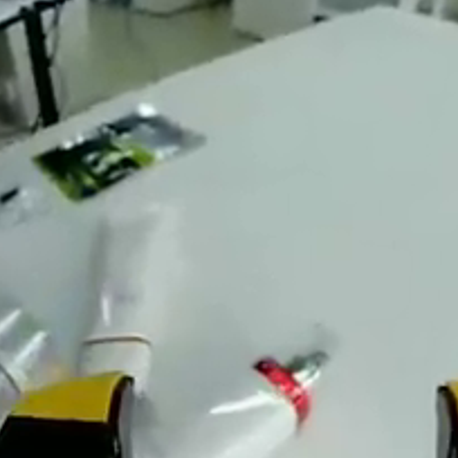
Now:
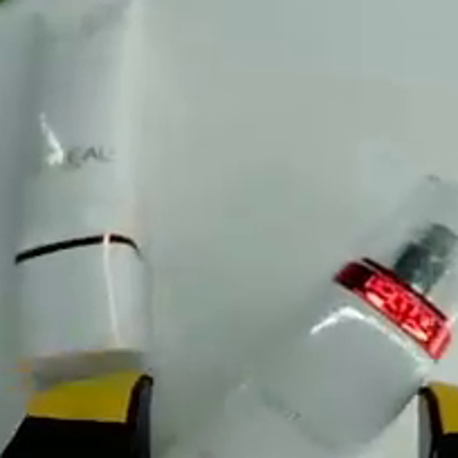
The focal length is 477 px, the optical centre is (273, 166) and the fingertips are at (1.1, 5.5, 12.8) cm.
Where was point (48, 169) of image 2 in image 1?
[107, 320]
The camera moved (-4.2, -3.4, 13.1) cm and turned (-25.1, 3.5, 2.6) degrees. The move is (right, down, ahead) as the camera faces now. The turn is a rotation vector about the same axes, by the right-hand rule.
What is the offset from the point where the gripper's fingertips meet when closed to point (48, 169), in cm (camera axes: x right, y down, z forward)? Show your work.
Match in image 1: (107, 320)
Lens distortion: too large to triangulate
Depth by eye ≈ 14.9 cm
Right of the camera ≈ -7.6 cm
Down from the camera ≈ 0.1 cm
From the fingertips = (right, down, depth) - fingertips = (-7.6, 0.1, 14.9) - (1.1, 5.5, 12.8) = (-8.7, -5.4, 2.1) cm
If I closed now, would that point be between the fingertips? no
